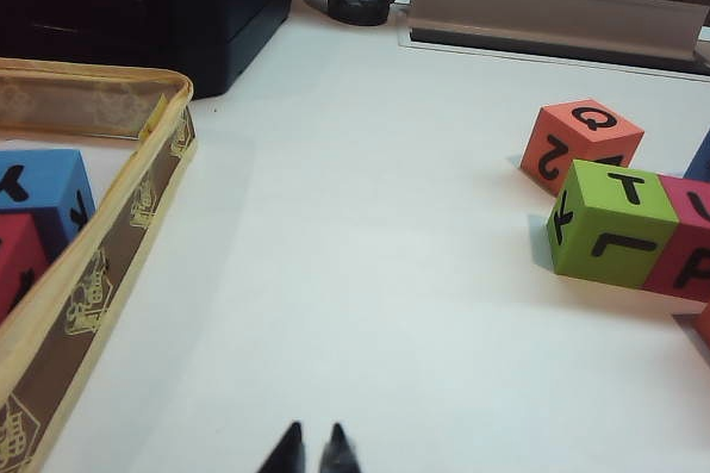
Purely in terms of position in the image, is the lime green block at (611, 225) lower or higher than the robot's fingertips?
The lime green block at (611, 225) is higher in the image.

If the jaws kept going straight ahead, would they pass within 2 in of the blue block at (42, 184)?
No.

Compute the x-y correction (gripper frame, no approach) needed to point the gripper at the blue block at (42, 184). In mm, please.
In gripper coordinates, pointing the fingers straight at the blue block at (42, 184) calls for a shift of 140 mm left and 23 mm down.

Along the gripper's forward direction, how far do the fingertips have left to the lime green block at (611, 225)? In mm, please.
Looks like 194 mm.

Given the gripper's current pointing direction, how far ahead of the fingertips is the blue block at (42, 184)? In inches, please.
Approximately 6.3 in.

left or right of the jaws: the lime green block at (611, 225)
Easy: right.

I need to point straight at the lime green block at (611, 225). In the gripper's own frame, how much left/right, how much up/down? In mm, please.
Move the gripper 138 mm right and 62 mm down.

